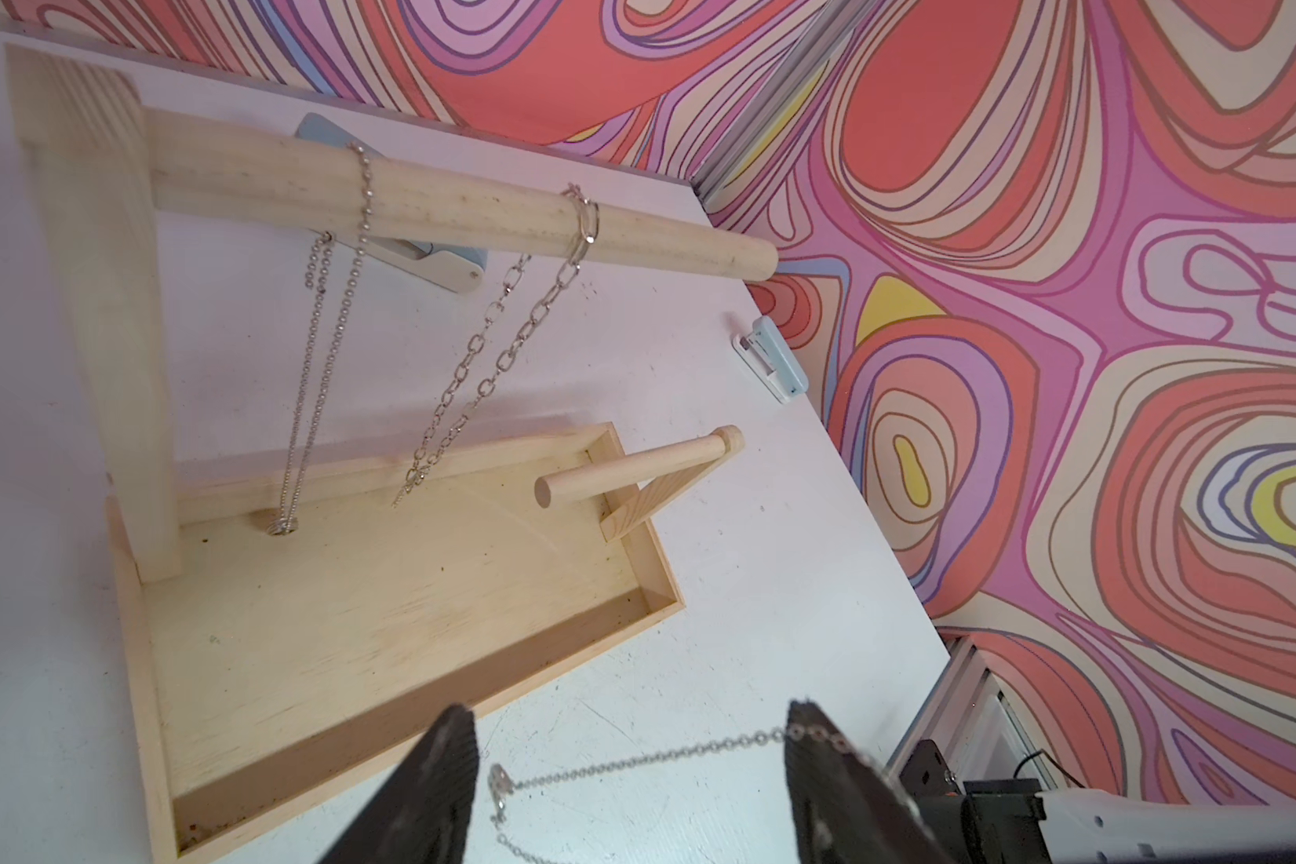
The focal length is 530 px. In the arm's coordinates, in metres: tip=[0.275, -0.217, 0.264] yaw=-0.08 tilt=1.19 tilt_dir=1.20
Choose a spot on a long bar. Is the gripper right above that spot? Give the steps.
Long bar: pixel (443, 211)
Spot straight below the gripper: (337, 804)
Error right in the image ≈ -0.056 m (measured in the arm's xy plane; from this camera angle, the point appears right of the landing spot)
Error up in the image ≈ 0.110 m
Image right, in the arm's axes = (cos(yaw), sin(yaw)) = (cos(-0.08), sin(-0.08)) = (0.997, -0.080)
Image up, in the arm's axes = (-sin(yaw), cos(yaw)) = (0.080, 0.997)
Move = error right × image right + error up × image up = -0.056 × (0.997, -0.080) + 0.110 × (0.080, 0.997) = (-0.047, 0.114) m
Target = tip + move = (0.275, -0.217) + (-0.047, 0.114) = (0.228, -0.103) m
Distance to move = √((-0.047)² + 0.114²) = 0.123 m
Lined up (within 0.02 m)? 0.123 ≥ 0.02, so no
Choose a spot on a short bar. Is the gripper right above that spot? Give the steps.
Short bar: pixel (630, 470)
Spot straight below the gripper: (337, 804)
Error right in the image ≈ 0.073 m
Error up in the image ≈ 0.132 m
Image right, in the arm's axes = (cos(yaw), sin(yaw)) = (cos(-0.08), sin(-0.08)) = (0.997, -0.080)
Image up, in the arm's axes = (-sin(yaw), cos(yaw)) = (0.080, 0.997)
Move = error right × image right + error up × image up = 0.073 × (0.997, -0.080) + 0.132 × (0.080, 0.997) = (0.083, 0.126) m
Target = tip + move = (0.275, -0.217) + (0.083, 0.126) = (0.358, -0.091) m
Distance to move = √(0.083² + 0.126²) = 0.151 m
Lined up (within 0.02 m)? 0.151 ≥ 0.02, so no
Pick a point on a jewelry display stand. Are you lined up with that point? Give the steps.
Jewelry display stand: pixel (117, 315)
Spot straight below the gripper: (337, 804)
Error right in the image ≈ -0.109 m
Error up in the image ≈ 0.075 m
Image right, in the arm's axes = (cos(yaw), sin(yaw)) = (cos(-0.08), sin(-0.08)) = (0.997, -0.080)
Image up, in the arm's axes = (-sin(yaw), cos(yaw)) = (0.080, 0.997)
Move = error right × image right + error up × image up = -0.109 × (0.997, -0.080) + 0.075 × (0.080, 0.997) = (-0.103, 0.083) m
Target = tip + move = (0.275, -0.217) + (-0.103, 0.083) = (0.172, -0.134) m
Distance to move = √((-0.103)² + 0.083²) = 0.132 m
Lined up (within 0.02 m)? 0.132 ≥ 0.02, so no
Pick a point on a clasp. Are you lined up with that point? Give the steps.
Clasp: pixel (498, 781)
Spot straight below the gripper: (337, 804)
Error right in the image ≈ 0.080 m
Error up in the image ≈ 0.012 m
Image right, in the arm's axes = (cos(yaw), sin(yaw)) = (cos(-0.08), sin(-0.08)) = (0.997, -0.080)
Image up, in the arm's axes = (-sin(yaw), cos(yaw)) = (0.080, 0.997)
Move = error right × image right + error up × image up = 0.080 × (0.997, -0.080) + 0.012 × (0.080, 0.997) = (0.081, 0.006) m
Target = tip + move = (0.275, -0.217) + (0.081, 0.006) = (0.356, -0.211) m
Distance to move = √(0.081² + 0.006²) = 0.081 m
Lined up (within 0.02 m)? 0.081 ≥ 0.02, so no
